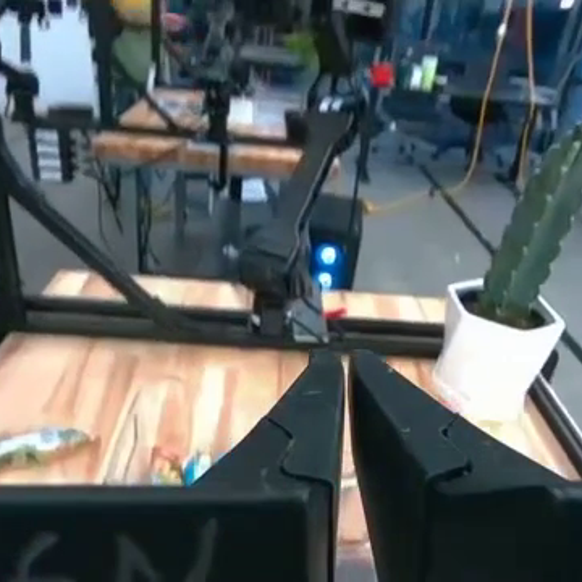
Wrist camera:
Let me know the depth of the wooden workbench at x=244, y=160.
About 1.642 m
